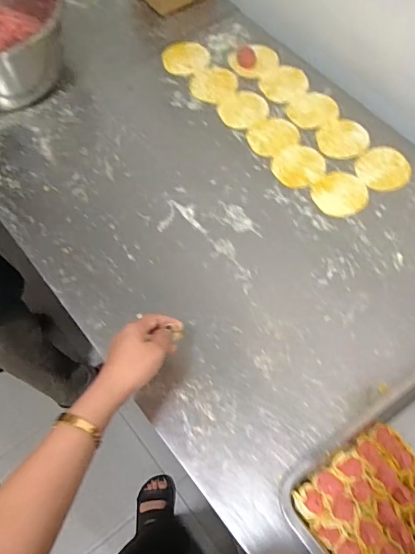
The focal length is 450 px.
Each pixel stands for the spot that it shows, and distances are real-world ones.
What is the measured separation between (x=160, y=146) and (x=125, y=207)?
0.14 m

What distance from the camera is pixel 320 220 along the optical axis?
27.16 inches

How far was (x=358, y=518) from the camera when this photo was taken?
43.7 cm

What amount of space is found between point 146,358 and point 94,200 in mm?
348

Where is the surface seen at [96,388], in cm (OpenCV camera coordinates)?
(-11.0, 11.1, 43.4)

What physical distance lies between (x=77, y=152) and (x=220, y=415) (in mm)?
500

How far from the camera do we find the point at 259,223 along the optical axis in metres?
0.70

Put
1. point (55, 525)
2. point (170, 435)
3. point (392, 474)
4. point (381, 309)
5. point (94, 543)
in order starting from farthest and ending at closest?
point (94, 543) → point (381, 309) → point (170, 435) → point (392, 474) → point (55, 525)

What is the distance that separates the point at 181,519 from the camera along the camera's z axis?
3.669ft

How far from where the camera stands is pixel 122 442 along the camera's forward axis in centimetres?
121.1

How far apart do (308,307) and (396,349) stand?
129mm

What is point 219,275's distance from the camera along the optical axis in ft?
2.14

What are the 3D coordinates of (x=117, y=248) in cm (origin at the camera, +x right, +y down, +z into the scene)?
(-13.2, -3.6, 68.6)

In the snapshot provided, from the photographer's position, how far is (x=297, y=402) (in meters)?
0.54

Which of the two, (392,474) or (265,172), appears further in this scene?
(265,172)

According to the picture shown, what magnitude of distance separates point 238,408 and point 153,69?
652 millimetres

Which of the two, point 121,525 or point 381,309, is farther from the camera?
point 121,525

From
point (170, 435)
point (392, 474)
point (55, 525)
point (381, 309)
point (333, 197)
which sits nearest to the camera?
point (55, 525)

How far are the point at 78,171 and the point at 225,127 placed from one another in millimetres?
253

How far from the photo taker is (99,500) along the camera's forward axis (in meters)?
1.19

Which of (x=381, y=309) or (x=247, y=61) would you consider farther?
(x=247, y=61)

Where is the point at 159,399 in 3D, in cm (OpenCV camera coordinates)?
(-6.1, 15.8, 55.6)

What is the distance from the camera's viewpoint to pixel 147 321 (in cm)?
51.0
